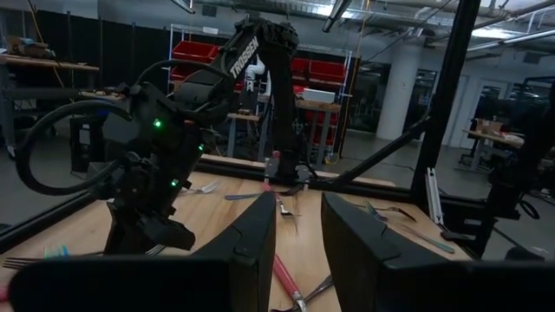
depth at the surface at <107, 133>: 29.9 cm
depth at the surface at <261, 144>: 296.6 cm
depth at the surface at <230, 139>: 311.0 cm
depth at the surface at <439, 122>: 71.2 cm
